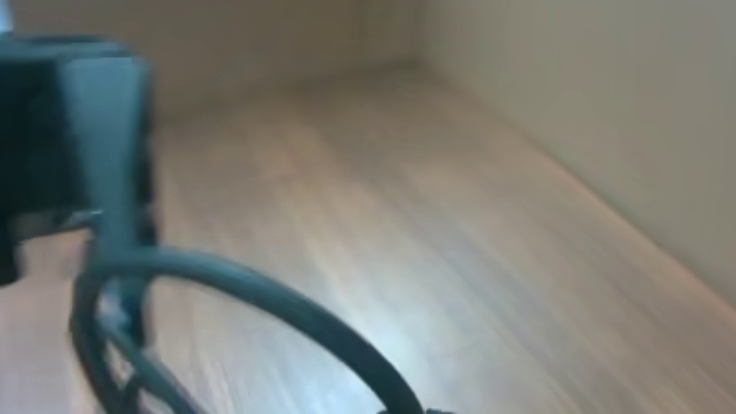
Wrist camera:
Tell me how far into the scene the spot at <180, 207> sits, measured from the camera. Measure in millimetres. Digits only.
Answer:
812
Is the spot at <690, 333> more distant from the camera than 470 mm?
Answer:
yes
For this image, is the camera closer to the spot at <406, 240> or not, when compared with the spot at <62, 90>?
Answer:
no
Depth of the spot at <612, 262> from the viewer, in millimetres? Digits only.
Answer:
687
